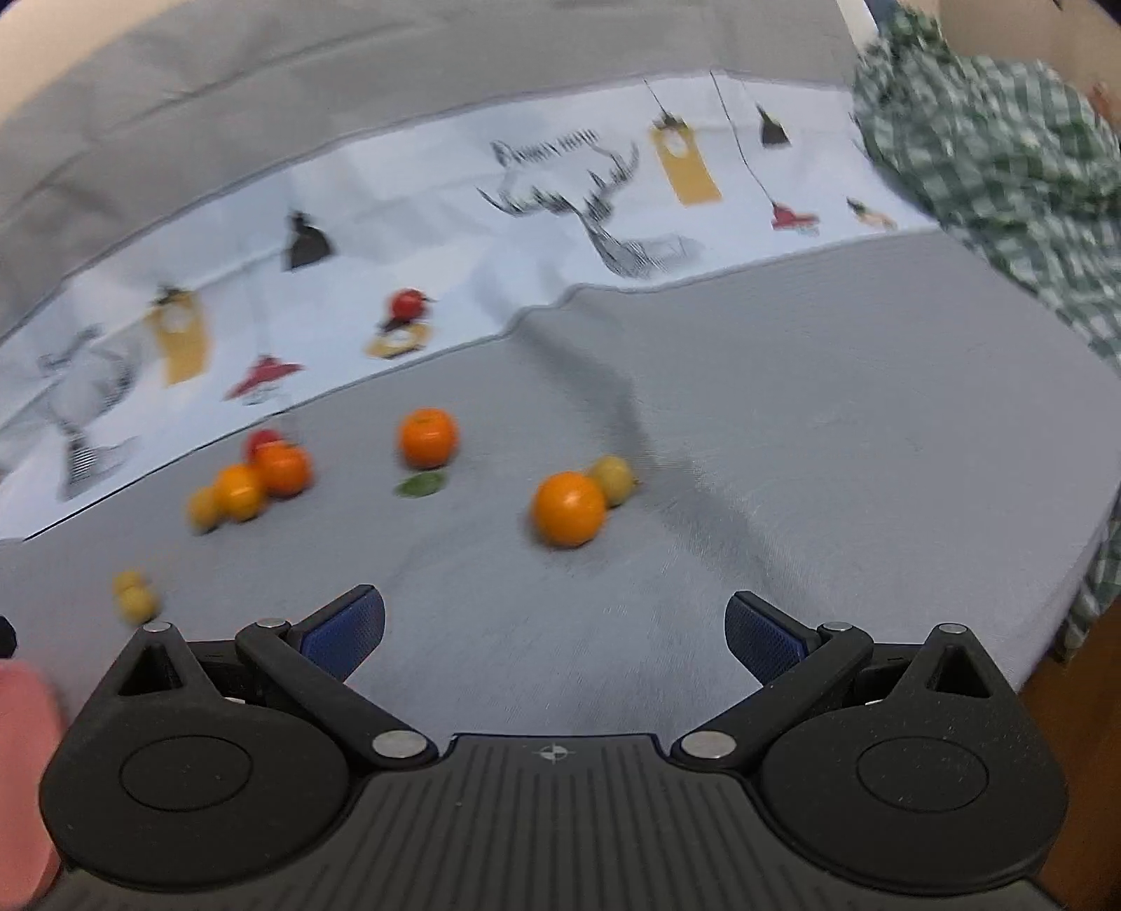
What depth does the camera see the orange at x=569, y=507 at in millimetres? -> about 263 mm
What's the distance between the yellow-green fruit at x=613, y=476 and the small green leaf at x=422, y=485 in millimetres? -> about 120 mm
What's the actual width across the orange at x=569, y=507 in millimetres? -> about 38 mm
